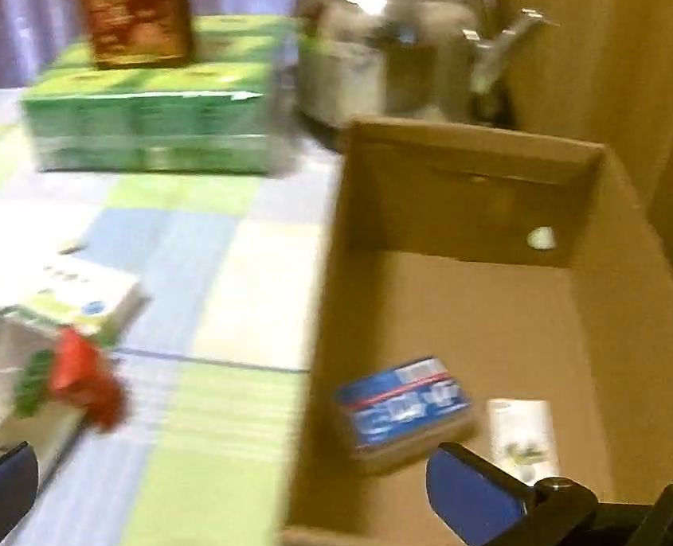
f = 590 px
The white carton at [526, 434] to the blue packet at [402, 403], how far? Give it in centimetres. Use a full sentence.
The vector from the white carton at [526, 434] to the blue packet at [402, 403] has a length of 8.4 centimeters.

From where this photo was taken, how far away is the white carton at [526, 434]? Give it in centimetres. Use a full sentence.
From the lens, the white carton at [526, 434] is about 35.7 centimeters away.

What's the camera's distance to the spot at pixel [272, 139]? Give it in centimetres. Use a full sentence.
The distance from the camera to the spot at pixel [272, 139] is 59.7 centimeters.

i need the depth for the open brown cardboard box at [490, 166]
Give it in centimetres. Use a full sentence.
The z-distance from the camera to the open brown cardboard box at [490, 166] is 45.2 centimeters.

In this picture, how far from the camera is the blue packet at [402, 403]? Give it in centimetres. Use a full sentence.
In camera coordinates, the blue packet at [402, 403] has a depth of 36.6 centimeters.

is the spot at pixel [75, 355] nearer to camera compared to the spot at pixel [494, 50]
Yes.

